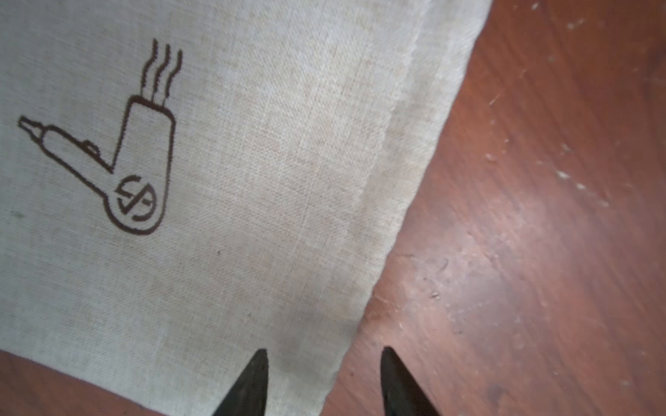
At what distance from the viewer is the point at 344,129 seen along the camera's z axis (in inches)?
3.78

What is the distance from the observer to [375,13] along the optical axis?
88mm

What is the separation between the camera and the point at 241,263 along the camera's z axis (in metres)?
0.110

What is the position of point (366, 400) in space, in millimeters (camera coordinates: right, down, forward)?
(16, 88, 121)

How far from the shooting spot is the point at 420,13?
88mm

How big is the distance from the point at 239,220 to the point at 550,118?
0.124 metres

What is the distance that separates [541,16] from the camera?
8.7 cm

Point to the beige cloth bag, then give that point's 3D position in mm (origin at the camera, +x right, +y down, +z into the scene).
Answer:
(245, 176), at (-36, -12, 102)

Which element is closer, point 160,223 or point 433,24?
point 433,24

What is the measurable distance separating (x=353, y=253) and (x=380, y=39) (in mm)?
75

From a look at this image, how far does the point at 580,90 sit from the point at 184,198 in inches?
6.09

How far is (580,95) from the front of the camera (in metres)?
0.091

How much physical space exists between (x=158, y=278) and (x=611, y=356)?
20.2 centimetres

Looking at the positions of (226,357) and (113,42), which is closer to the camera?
(113,42)

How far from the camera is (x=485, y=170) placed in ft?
0.320

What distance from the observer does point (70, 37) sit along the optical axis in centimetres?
9.6

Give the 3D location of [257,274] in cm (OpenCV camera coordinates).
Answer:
(-3.4, 2.8, 11.0)
